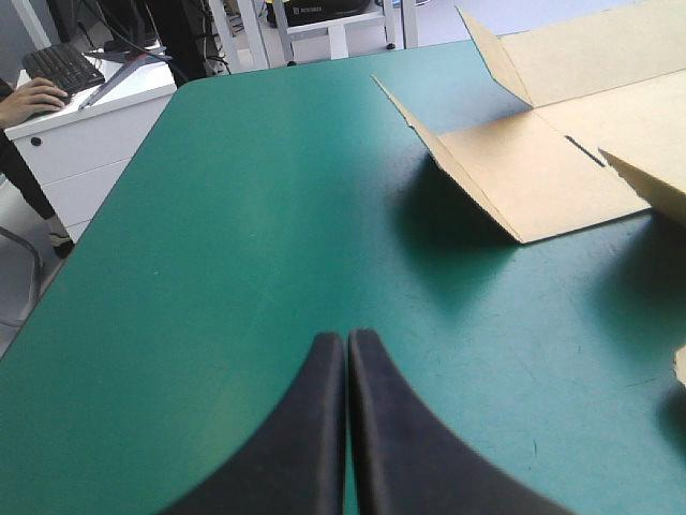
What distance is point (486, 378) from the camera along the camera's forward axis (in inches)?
12.00

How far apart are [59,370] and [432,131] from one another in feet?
1.254

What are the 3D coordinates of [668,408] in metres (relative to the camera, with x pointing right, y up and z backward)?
(0.170, -0.092, -0.277)

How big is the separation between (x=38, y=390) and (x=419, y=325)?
9.72 inches

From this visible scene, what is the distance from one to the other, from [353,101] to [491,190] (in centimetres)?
23.1

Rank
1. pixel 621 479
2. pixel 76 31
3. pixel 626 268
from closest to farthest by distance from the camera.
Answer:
pixel 621 479, pixel 626 268, pixel 76 31

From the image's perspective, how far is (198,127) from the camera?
60.9cm

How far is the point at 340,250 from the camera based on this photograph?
16.11 inches

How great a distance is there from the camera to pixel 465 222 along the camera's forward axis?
16.32 inches

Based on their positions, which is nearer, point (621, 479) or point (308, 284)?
point (621, 479)

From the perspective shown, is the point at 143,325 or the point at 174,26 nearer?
the point at 143,325

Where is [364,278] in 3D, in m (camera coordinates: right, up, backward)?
(0.019, -0.034, -0.381)

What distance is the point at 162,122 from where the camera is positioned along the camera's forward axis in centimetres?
63.3

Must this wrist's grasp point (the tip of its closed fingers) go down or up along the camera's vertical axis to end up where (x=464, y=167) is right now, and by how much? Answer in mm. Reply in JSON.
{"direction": "up", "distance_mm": 88}

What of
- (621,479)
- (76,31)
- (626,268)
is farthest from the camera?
(76,31)

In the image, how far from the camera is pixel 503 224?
15.42 inches

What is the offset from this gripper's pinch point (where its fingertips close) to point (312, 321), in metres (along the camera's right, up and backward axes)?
(-0.019, -0.029, -0.236)

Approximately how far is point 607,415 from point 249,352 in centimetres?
20.8

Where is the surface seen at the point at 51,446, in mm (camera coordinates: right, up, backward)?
(-165, -124, -308)

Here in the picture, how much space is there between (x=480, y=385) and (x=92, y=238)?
34.5 cm

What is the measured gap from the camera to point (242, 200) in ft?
1.579

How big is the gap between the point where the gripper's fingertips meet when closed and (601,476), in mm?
202

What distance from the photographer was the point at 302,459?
0.230ft

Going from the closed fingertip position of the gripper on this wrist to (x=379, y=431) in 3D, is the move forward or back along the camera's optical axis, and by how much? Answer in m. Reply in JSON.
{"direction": "back", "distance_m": 0.043}

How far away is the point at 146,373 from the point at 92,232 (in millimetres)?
186

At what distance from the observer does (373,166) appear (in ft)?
1.627

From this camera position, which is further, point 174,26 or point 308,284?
point 174,26
